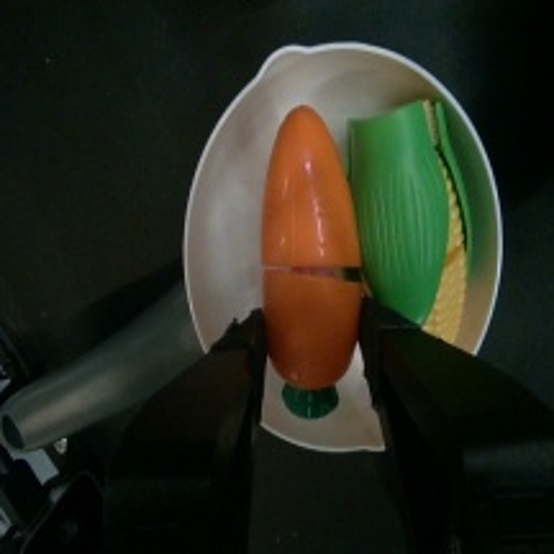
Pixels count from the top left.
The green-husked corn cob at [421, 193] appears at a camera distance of 0.134 m.
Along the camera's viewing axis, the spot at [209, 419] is 0.081 m out.
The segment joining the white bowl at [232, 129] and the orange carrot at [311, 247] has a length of 0.052 m.
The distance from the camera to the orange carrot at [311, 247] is 0.123 m.
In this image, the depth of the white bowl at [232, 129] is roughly 0.150 m.
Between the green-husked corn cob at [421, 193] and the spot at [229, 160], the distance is 0.072 m.
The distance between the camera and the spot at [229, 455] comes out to 0.086 m.
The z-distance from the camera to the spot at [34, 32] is 0.174 m.
